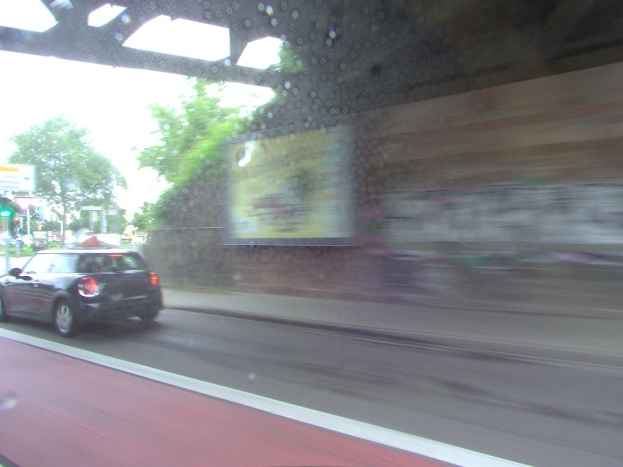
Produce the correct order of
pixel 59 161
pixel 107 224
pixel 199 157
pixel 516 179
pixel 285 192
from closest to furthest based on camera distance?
pixel 516 179 < pixel 285 192 < pixel 199 157 < pixel 59 161 < pixel 107 224

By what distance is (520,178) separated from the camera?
7.08 m

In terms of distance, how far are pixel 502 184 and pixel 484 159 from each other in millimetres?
570

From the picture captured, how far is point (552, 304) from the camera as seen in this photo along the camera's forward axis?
6.76m

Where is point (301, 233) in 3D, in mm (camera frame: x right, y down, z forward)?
(-239, -5, 9230)

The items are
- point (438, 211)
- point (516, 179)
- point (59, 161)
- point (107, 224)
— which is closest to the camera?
point (516, 179)

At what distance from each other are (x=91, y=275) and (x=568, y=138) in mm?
8297

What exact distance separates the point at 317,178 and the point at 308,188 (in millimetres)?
328

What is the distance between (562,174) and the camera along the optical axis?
6754 millimetres

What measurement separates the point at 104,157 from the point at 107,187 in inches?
117

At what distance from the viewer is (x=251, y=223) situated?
10052 millimetres

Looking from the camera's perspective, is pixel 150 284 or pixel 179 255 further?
pixel 179 255

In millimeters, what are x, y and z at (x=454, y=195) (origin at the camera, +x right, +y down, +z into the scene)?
(2851, -733, 7685)

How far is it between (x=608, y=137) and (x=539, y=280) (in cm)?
253

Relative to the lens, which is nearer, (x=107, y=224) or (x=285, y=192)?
(x=285, y=192)

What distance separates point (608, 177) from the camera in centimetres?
643

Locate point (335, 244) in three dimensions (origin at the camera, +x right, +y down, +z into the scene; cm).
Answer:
(53, 25, 868)

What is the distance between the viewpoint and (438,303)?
7755mm

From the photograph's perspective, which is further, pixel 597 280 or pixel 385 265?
pixel 385 265

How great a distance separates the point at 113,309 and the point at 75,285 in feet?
2.24

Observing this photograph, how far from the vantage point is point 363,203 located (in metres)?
8.70

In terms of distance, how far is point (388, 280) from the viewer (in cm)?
829

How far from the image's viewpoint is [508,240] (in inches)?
283
